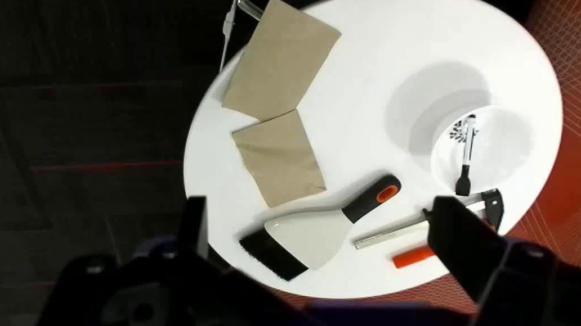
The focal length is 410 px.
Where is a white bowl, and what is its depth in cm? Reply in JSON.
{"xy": [508, 138], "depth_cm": 60.8}
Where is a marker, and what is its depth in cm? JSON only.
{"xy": [467, 154], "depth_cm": 60.7}
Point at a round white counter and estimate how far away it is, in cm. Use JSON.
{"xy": [366, 85], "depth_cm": 59.3}
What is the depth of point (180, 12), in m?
1.25
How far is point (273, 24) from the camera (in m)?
0.54
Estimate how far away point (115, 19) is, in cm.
126.2
